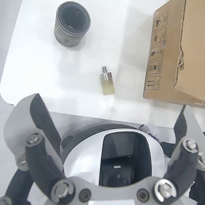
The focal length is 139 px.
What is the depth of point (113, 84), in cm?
30.5
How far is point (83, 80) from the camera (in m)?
0.29
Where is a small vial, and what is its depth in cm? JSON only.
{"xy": [106, 82], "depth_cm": 29.5}
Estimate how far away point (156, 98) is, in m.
0.31
